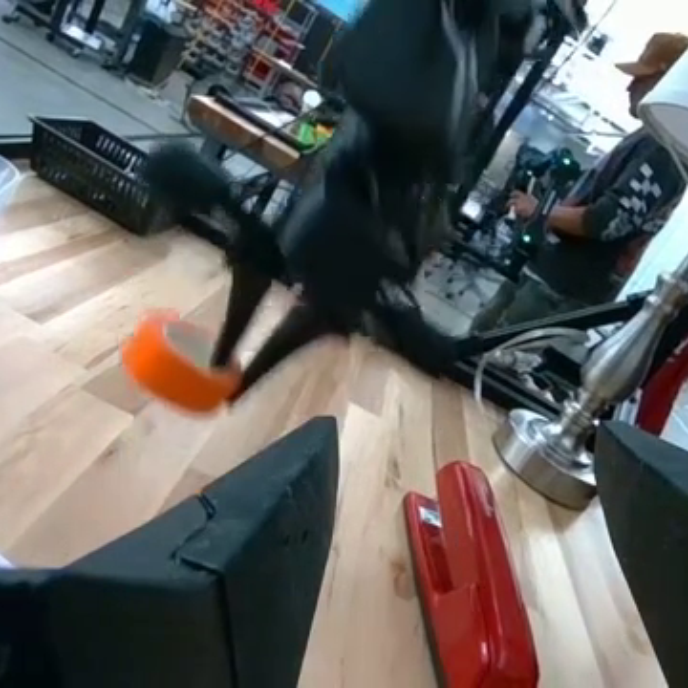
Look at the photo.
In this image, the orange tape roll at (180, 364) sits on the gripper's left.
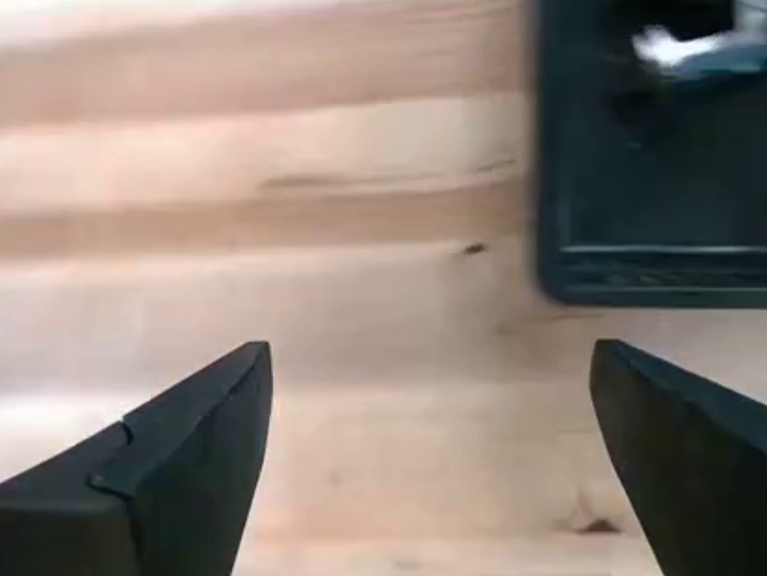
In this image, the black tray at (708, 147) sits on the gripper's right.
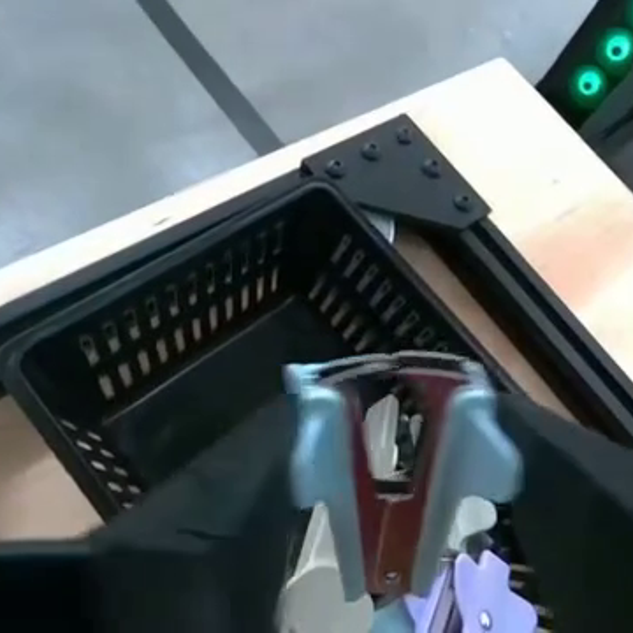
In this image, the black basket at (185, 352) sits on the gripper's left.
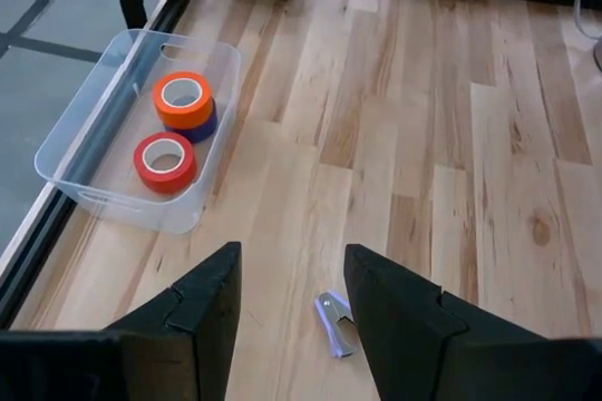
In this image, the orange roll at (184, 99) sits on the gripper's left.
